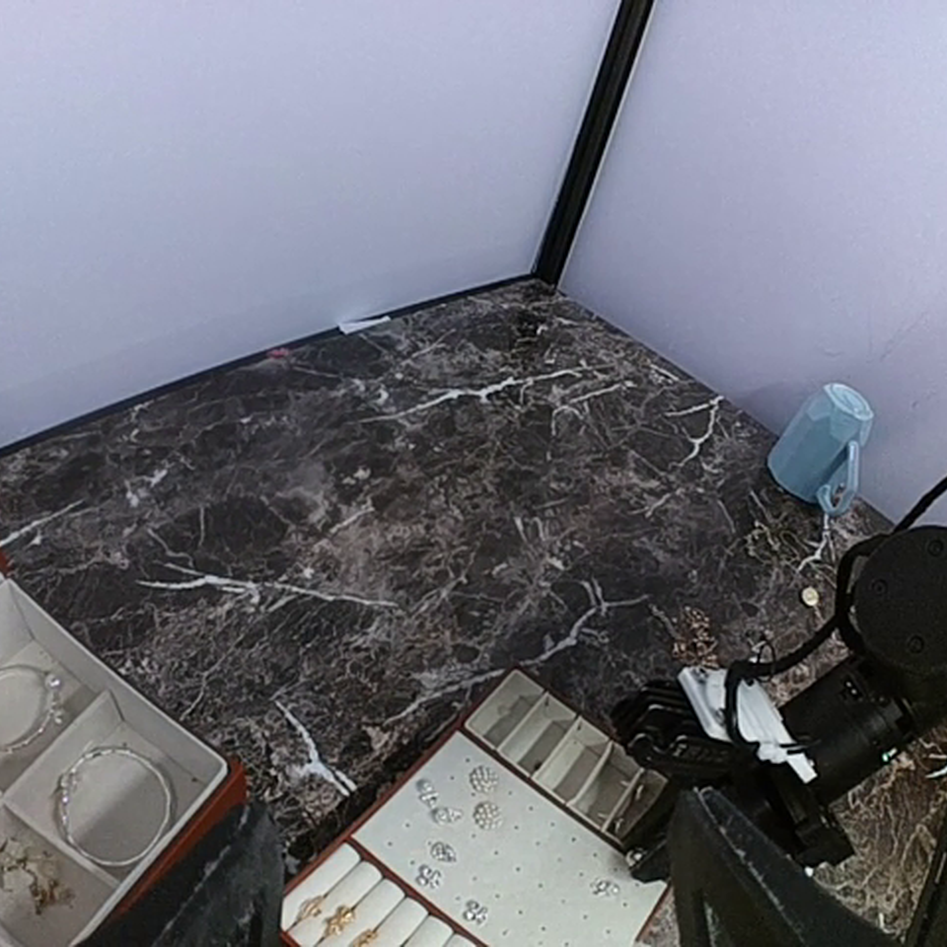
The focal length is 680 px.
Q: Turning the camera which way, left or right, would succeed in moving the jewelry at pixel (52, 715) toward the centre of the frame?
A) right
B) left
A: B
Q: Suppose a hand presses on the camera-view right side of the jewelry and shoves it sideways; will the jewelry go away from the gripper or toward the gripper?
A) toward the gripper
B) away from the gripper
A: B
